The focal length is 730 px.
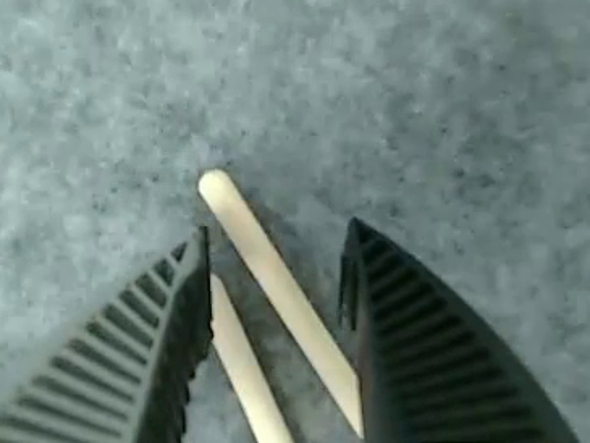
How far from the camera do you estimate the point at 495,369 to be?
9.3cm

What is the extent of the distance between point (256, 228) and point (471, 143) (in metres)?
0.044

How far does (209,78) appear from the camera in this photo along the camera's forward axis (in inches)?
5.14

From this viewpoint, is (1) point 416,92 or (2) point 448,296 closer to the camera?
(2) point 448,296

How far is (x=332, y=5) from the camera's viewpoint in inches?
5.19

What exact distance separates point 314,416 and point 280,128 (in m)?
0.054

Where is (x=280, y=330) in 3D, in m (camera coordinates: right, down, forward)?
(-0.003, 0.020, 0.138)

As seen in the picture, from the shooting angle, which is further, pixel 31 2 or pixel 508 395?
pixel 31 2

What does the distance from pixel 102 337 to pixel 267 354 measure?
43mm

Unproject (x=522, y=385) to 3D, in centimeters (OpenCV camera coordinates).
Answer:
(2.8, 2.0, 9.1)

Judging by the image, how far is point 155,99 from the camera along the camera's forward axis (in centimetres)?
13.0

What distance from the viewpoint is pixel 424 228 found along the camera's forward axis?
138mm

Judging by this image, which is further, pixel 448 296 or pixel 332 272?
pixel 332 272

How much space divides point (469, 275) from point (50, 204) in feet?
0.257

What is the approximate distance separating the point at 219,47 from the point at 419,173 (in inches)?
1.73

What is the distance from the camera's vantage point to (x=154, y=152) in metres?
0.131

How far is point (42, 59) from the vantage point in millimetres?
127

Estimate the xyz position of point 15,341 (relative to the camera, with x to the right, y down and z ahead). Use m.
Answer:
(-0.050, 0.021, 0.132)

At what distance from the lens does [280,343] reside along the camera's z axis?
138 mm

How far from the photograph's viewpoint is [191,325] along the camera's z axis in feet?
0.376

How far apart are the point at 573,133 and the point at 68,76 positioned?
94mm
